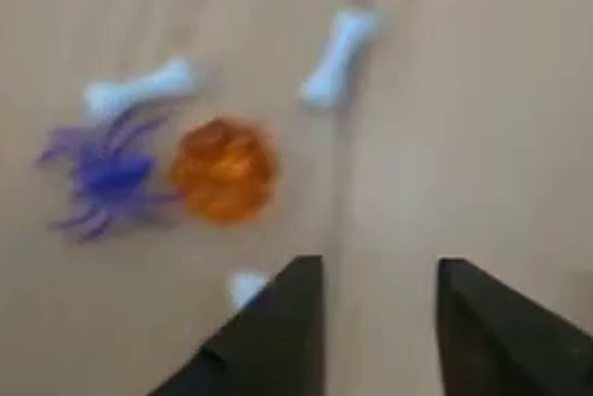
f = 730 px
narrower than 4 cm, the orange pumpkin?
[A] Yes
[B] No
[A] Yes
What's the camera's distance to the orange pumpkin?
[A] 16.4 cm
[B] 31.3 cm
[A] 16.4 cm
distance from camera to the purple spider?
[A] 9.6 cm
[B] 16.2 cm
[B] 16.2 cm
